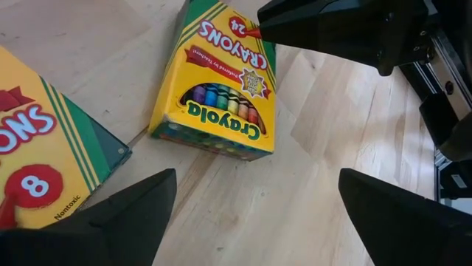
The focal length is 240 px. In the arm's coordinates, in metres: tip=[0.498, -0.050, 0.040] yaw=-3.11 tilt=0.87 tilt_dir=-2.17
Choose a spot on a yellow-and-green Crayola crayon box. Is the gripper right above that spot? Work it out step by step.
Yellow-and-green Crayola crayon box: pixel (214, 114)
Going straight down, the gripper lands at: (206, 187)
Gap right in the picture ≈ -0.010 m (as if seen from straight overhead; perspective puts the point's pixel right of the landing spot)
Gap up in the picture ≈ 0.037 m
Picture right, in the arm's axes = (cos(yaw), sin(yaw)) = (cos(-3.11), sin(-3.11)) = (-1.000, -0.032)
Picture up, in the arm's axes = (-sin(yaw), cos(yaw)) = (0.032, -1.000)
Move = gap right · picture right + gap up · picture up = -0.010 · (-1.000, -0.032) + 0.037 · (0.032, -1.000) = (0.011, -0.037) m
Target = tip + move = (0.498, -0.050) + (0.011, -0.037) = (0.509, -0.087) m
Length of the move = √(0.011² + (-0.037)²) = 0.039 m
Lined up (within 0.02 m)? 0.039 ≥ 0.02, so no
